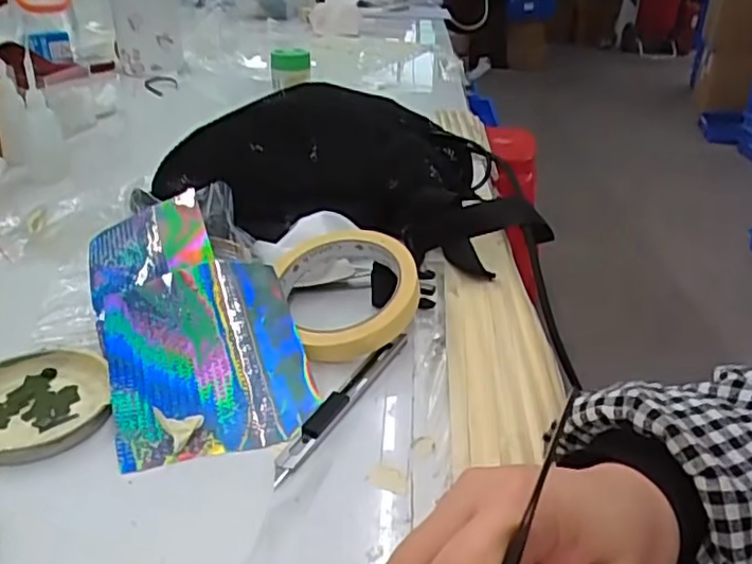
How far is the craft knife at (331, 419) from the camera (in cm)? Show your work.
Edges: (406, 333), (274, 485)
True size across the view ~ 10.8 cm
Size in pixels = sqrt((406 - 274)**2 + (485 - 333)**2) = 201 px
Focal length ~ 670 px
Distance from the camera = focal length * true size / size in pixels = 670 * 10.8 / 201 = 36.0 cm
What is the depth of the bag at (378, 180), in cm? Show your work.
Edges: (157, 168), (554, 238)
True size across the view ~ 33.3 cm
Size in pixels = sqrt((554 - 157)**2 + (238 - 168)**2) = 403 px
Distance from the camera = focal length * true size / size in pixels = 670 * 33.3 / 403 = 55.4 cm
